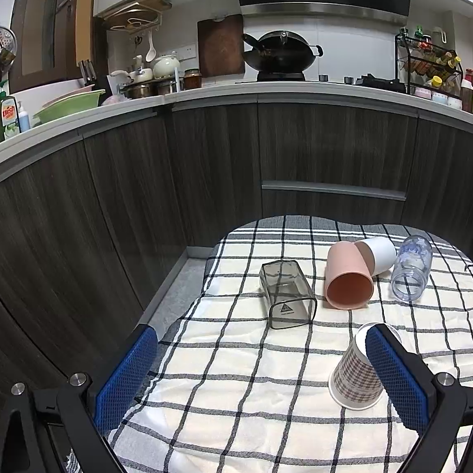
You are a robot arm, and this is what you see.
Q1. To drag a selection box from the center of the wok to the center of the white cup at [378, 253] in top-origin pixel coordinates, would the y displacement be positive or negative?
A1. Positive.

Q2. Imagine a barrier running down the left edge of the frame. Which would be nearer to it sideways, the wok or the white cup at [378, 253]?
A2. The wok.

Q3. To drag the white cup at [378, 253] toward the centre of the photo, which way should it be pulled, right or left?
A3. Left.

Q4. If you index the photo as a matrix with rows counted from the top, does the smoky square cup at [286, 294] sit in a later row than the wok?
A4. Yes.

Q5. Suppose a lens blur is added that grows stronger with distance from the camera. Which of the wok or the plaid paper cup at [355, 377] would be less blurred?
A5. The plaid paper cup.

Q6. Which side edge of the frame is the plaid paper cup at [355, 377] farthest from: right or left?
A6. Left.

